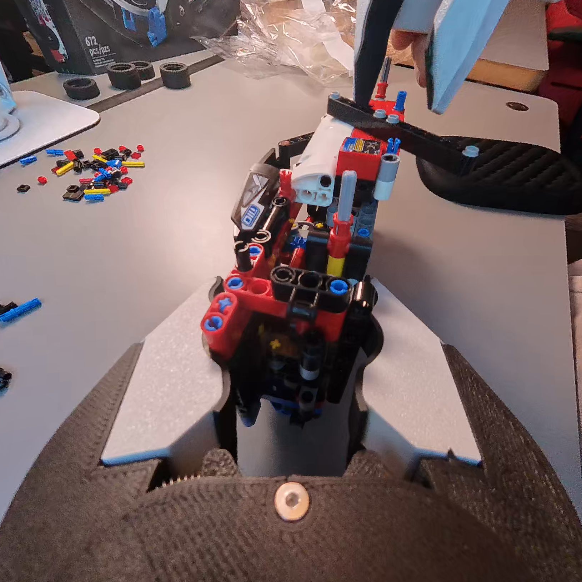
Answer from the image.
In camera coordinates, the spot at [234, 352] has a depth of 0.094 m.
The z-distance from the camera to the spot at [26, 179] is 0.307 m.
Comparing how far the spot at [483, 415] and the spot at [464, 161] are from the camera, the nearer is the spot at [483, 415].
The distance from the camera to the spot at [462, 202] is 0.315 m.
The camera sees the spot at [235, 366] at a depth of 0.097 m.
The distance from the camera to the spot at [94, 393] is 0.073 m.
